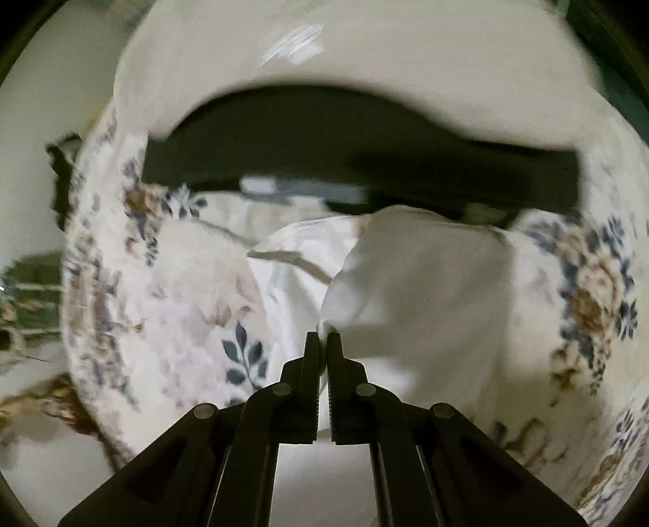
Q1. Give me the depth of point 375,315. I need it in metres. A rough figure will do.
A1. About 0.15 metres

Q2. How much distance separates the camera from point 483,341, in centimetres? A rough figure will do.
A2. About 18 centimetres

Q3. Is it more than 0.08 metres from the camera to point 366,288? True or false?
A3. True

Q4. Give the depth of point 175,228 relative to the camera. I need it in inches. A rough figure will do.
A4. About 11 inches

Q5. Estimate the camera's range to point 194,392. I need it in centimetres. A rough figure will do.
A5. About 26 centimetres

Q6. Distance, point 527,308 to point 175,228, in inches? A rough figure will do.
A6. About 15 inches

